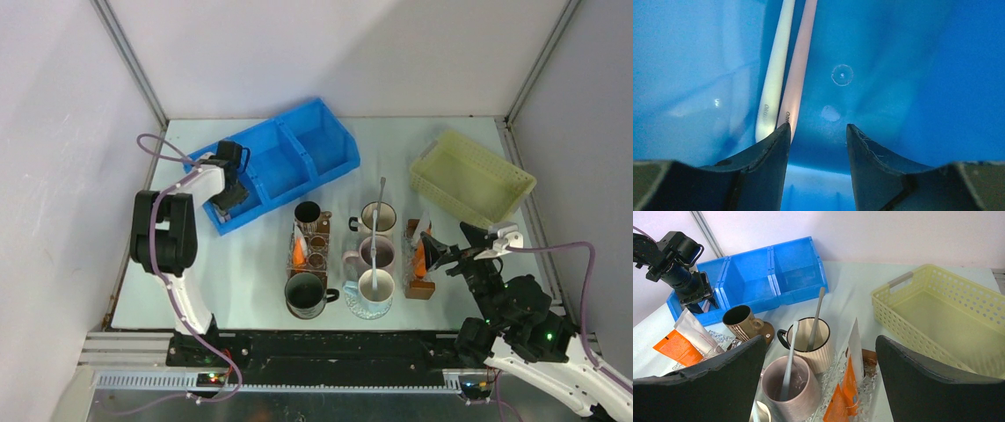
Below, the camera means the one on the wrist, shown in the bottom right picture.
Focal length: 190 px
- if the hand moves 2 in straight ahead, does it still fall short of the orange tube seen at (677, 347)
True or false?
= True
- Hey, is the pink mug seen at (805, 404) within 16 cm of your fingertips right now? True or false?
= False
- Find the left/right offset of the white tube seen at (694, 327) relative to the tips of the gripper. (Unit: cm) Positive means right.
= -23.7
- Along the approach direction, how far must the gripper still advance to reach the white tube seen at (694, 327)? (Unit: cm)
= 12.6
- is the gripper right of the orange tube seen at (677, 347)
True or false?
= True
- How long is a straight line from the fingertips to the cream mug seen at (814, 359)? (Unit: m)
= 0.227
